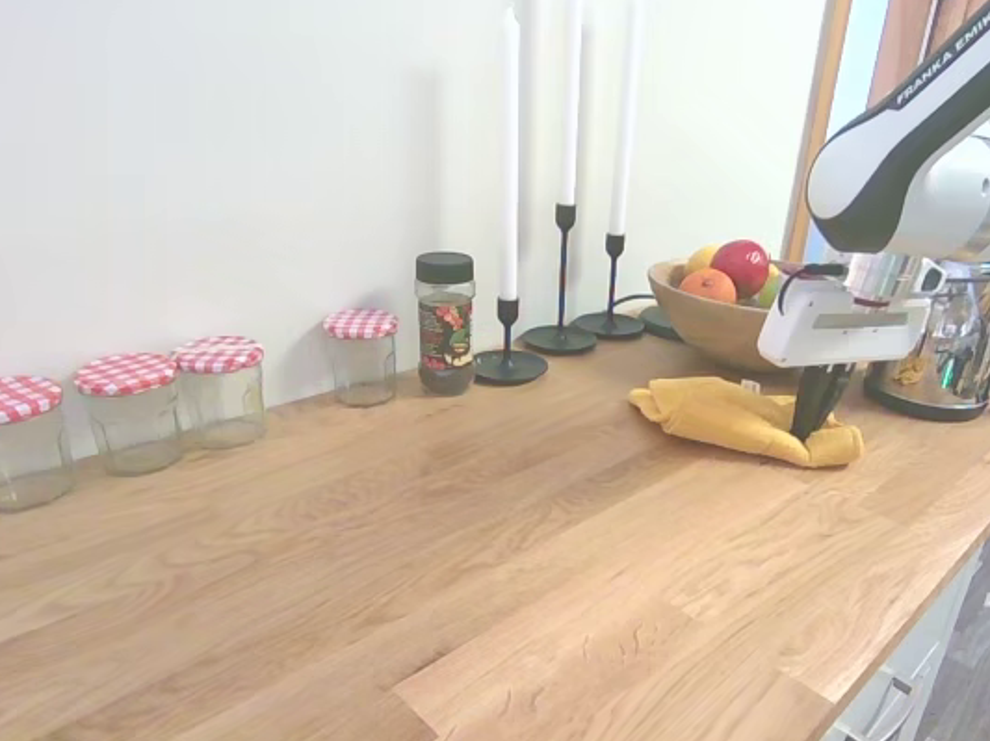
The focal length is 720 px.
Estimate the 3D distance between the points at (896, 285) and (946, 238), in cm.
11.3
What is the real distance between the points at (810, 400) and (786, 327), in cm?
11.8
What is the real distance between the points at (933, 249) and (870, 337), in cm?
16.8
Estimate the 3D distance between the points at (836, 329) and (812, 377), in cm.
6.4
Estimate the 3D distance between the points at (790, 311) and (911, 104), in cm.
20.6
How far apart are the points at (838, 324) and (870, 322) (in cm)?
4.6
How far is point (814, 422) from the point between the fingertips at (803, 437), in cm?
2.9
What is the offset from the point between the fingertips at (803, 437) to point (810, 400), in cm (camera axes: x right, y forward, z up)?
-0.4, -3.4, 3.9
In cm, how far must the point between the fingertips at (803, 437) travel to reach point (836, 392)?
6.1
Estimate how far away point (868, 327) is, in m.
0.711
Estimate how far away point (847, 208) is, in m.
0.533
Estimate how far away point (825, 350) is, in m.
0.694
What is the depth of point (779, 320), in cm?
66.7
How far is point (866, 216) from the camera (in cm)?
52.7
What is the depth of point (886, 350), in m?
0.743
